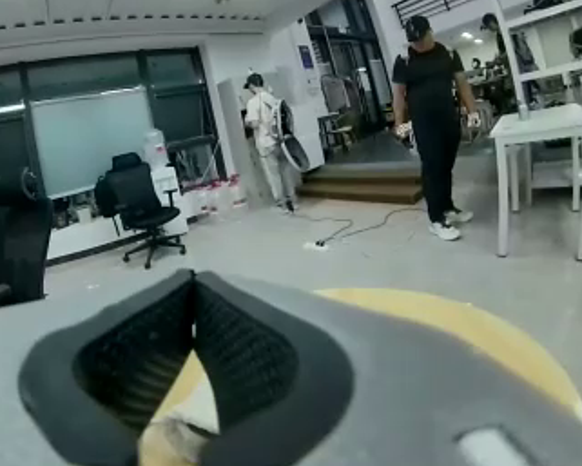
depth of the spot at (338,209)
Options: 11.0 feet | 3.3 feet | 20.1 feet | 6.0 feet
11.0 feet
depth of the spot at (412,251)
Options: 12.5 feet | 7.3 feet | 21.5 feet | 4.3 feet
7.3 feet
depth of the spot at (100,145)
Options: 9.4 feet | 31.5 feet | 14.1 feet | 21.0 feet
9.4 feet
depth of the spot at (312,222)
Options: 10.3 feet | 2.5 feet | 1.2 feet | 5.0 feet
10.3 feet
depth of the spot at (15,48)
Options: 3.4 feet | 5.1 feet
5.1 feet
